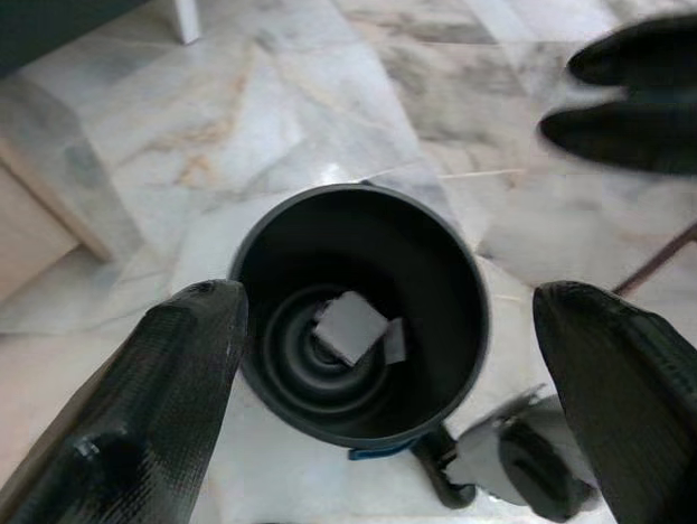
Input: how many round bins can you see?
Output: there is one round bin.
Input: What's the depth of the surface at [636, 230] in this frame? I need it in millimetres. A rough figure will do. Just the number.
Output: 984
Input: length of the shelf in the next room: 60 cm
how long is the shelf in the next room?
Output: the shelf in the next room is 60 cm long.
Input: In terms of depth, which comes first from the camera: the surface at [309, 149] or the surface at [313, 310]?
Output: surface at [313, 310]
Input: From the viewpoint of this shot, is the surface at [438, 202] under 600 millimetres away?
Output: No.
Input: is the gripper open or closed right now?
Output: the gripper is open.
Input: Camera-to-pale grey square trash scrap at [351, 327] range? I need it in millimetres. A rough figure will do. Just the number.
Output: 752
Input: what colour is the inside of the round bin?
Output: the inside of the bin is black.
